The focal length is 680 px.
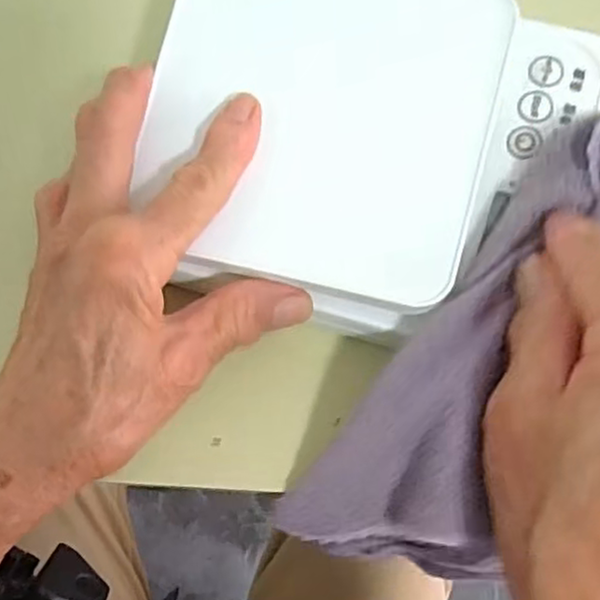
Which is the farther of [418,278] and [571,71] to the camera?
[571,71]

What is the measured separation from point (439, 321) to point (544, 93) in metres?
0.104

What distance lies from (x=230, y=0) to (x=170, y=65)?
0.034 meters

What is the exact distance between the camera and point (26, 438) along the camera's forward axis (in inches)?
8.14

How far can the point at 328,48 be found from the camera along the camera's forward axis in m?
0.290

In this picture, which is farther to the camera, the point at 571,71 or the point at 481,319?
the point at 571,71

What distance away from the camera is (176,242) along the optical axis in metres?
0.234

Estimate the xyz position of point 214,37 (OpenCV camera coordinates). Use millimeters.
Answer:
(-37, -95, 284)

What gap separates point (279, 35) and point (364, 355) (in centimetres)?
12.5

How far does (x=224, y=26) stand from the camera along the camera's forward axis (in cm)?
28.6

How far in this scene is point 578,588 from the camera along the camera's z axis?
205mm

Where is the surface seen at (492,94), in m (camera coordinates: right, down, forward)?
(0.064, -0.068, 0.286)

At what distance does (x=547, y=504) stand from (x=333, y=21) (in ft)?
0.628

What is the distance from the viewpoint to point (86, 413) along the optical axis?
0.208 metres

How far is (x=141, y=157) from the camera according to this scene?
10.52 inches

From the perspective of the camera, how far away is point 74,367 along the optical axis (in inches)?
8.20

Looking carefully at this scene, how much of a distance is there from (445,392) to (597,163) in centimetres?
9.9

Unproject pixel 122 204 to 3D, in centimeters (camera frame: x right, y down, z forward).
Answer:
(-6.4, -3.2, 24.5)

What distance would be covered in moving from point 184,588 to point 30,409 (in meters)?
0.799

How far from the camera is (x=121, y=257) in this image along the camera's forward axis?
20.9 cm
